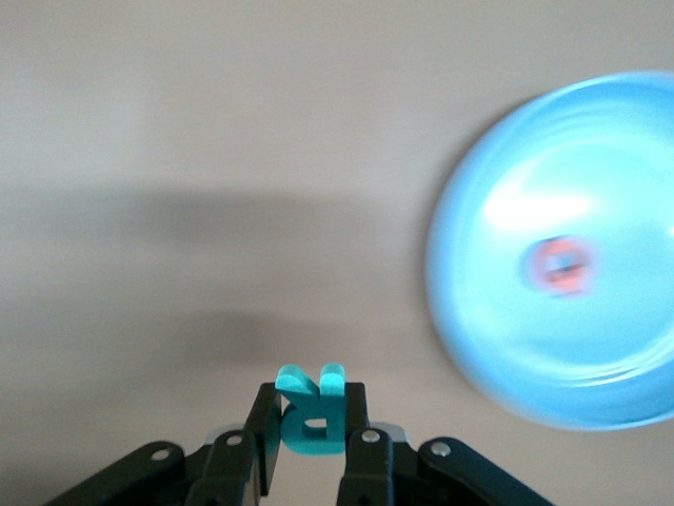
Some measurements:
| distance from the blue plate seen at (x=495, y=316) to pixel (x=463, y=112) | 122 millimeters. |
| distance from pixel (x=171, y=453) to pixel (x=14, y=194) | 223 millimeters. |
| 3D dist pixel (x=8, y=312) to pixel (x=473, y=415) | 301 millimeters. |
